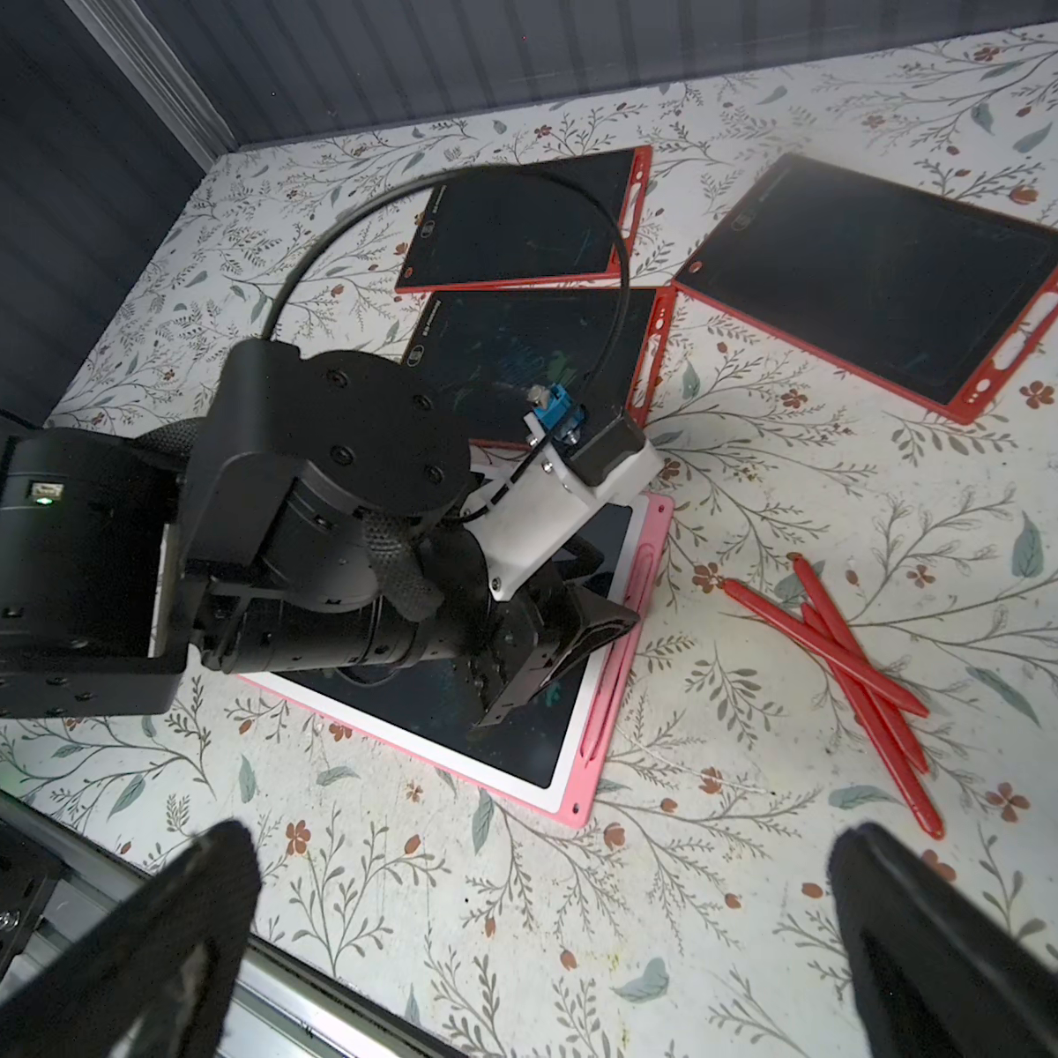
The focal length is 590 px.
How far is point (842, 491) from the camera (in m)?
0.346
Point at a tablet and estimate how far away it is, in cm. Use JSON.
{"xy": [900, 280], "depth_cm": 38.9}
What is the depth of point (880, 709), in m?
0.291
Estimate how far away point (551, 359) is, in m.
0.455
